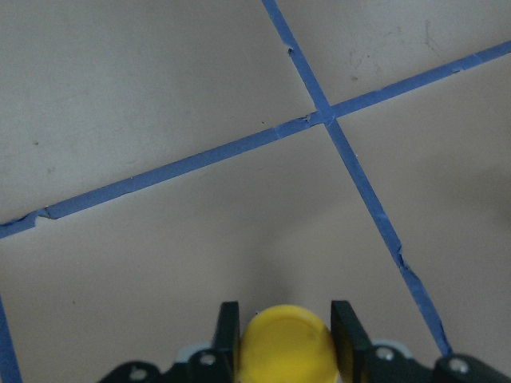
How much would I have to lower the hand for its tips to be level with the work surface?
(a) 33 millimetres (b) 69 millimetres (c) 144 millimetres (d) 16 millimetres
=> (b)
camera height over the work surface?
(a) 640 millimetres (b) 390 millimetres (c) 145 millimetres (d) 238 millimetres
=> (d)
